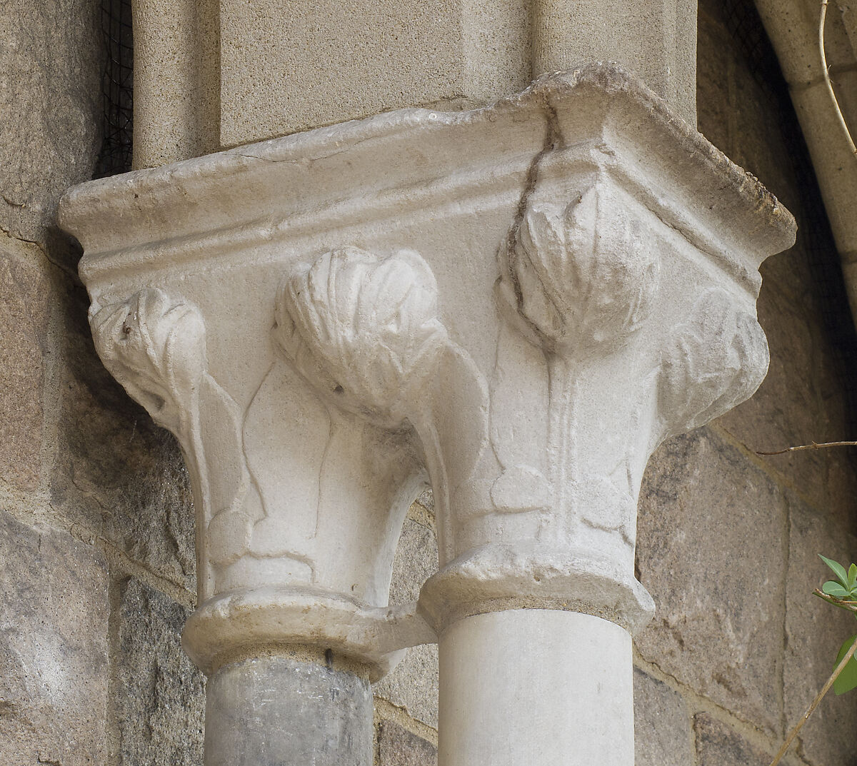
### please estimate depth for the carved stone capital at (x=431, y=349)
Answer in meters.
The depth is 1.37 meters.

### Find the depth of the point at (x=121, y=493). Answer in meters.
The point at (x=121, y=493) sits about 1.50 meters away.

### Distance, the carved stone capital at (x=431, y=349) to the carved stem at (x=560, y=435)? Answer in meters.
Best guess: 0.10 meters.

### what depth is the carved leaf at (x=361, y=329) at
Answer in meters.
The camera is 1.35 meters from the carved leaf at (x=361, y=329).

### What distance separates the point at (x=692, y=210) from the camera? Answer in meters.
Around 1.41 meters.

